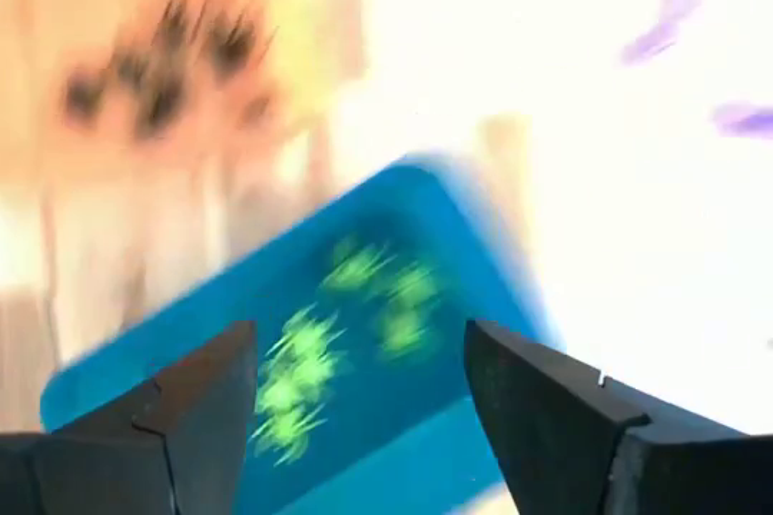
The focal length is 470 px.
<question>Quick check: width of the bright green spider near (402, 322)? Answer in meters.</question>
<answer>0.022 meters</answer>
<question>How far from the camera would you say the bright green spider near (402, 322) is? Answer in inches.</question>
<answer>9.3 inches</answer>
